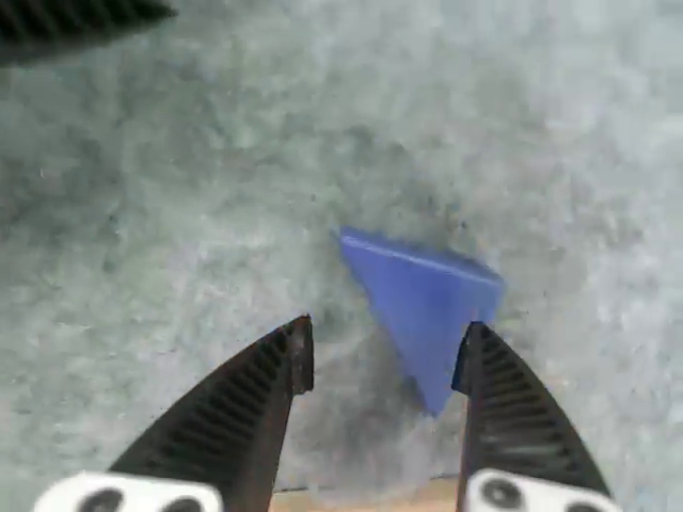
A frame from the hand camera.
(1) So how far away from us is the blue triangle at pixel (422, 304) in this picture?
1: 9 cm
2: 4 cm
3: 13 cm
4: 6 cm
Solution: 3: 13 cm
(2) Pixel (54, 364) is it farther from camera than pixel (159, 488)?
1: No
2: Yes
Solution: 2: Yes
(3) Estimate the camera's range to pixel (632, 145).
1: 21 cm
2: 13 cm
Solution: 2: 13 cm
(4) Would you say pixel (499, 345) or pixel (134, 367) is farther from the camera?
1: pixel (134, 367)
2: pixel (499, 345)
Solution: 1: pixel (134, 367)
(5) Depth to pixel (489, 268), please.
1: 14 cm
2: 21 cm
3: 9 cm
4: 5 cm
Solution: 1: 14 cm
